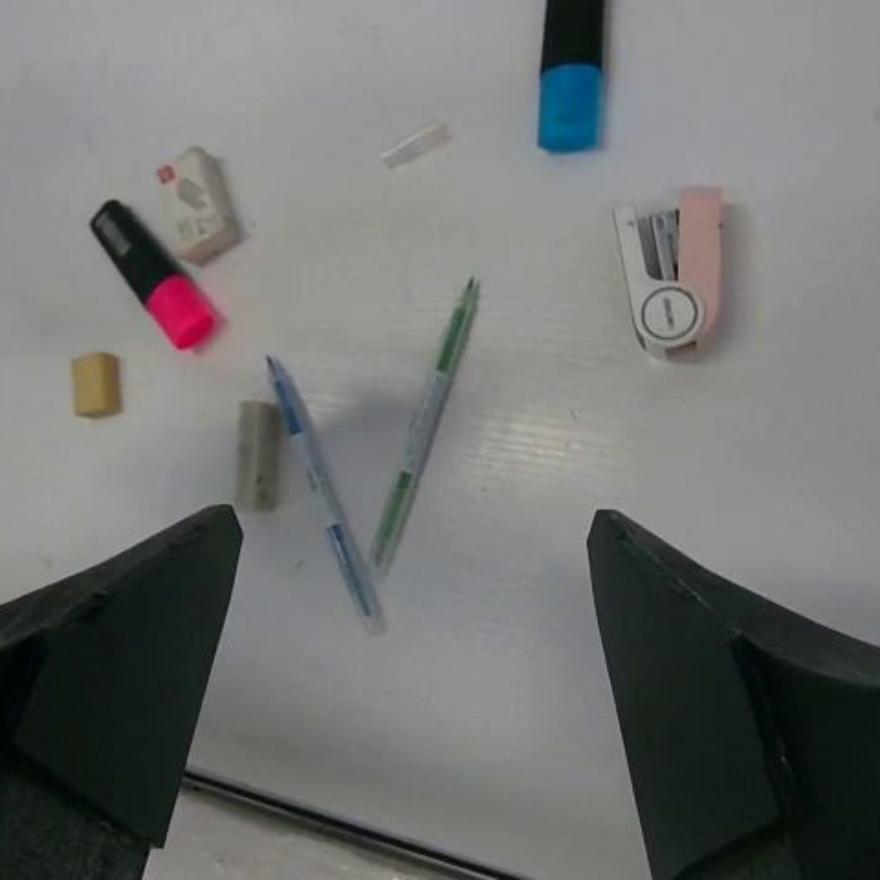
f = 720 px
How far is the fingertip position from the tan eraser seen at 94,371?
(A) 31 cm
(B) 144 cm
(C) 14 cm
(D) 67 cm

A

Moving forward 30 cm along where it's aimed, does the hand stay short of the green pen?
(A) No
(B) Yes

A

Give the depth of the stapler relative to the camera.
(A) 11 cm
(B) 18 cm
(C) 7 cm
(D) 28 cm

D

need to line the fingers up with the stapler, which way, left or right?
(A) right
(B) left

A

